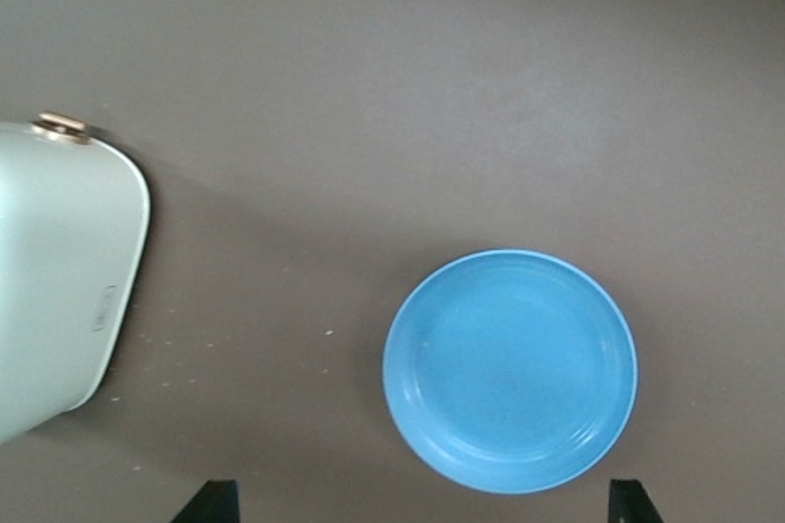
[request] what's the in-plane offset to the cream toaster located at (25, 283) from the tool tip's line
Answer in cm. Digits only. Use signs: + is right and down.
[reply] (-26.3, -2.7)
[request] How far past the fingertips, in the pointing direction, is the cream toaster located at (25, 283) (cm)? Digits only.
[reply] 22.3
